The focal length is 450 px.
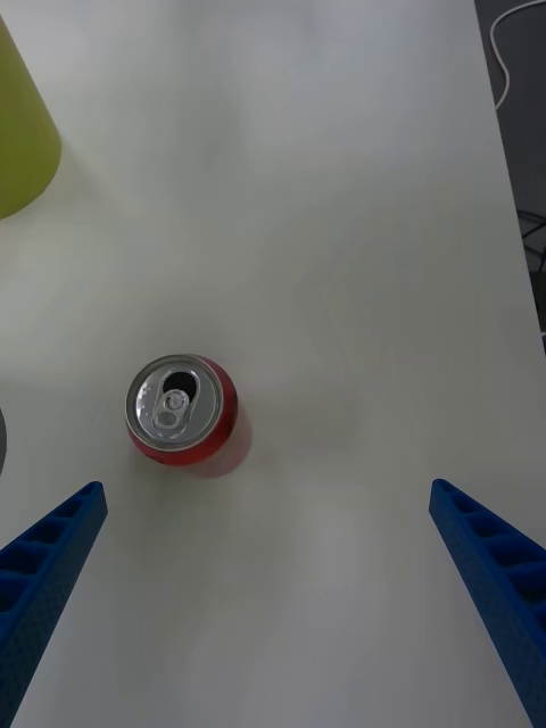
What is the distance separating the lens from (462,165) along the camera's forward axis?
44.1 cm

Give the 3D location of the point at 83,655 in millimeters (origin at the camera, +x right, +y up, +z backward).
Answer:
(-134, -207, -316)

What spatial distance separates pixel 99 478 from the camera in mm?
355

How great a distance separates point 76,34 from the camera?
0.524 metres

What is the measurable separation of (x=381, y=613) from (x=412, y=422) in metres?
0.142

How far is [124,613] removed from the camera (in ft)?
1.060

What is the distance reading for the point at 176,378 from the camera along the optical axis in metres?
0.250

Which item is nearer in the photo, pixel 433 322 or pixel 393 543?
pixel 393 543

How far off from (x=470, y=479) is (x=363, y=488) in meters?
0.082

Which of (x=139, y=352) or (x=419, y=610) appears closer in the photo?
(x=419, y=610)

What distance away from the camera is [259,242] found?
1.376 ft

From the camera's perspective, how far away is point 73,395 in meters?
0.380

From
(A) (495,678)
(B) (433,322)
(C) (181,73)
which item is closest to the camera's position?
(A) (495,678)

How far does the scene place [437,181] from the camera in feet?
1.428

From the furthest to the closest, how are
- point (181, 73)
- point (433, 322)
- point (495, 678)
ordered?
point (181, 73) > point (433, 322) > point (495, 678)

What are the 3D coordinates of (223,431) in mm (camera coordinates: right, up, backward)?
(-26, -36, -248)

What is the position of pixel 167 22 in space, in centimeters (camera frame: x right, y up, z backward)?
(-12.3, 40.8, -52.4)

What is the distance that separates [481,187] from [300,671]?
17.53 inches

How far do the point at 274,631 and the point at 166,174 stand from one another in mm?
421

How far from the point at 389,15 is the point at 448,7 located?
2.76 inches

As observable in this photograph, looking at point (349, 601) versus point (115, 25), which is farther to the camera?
point (115, 25)

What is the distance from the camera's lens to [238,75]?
0.491 metres

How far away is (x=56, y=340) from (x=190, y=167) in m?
0.217
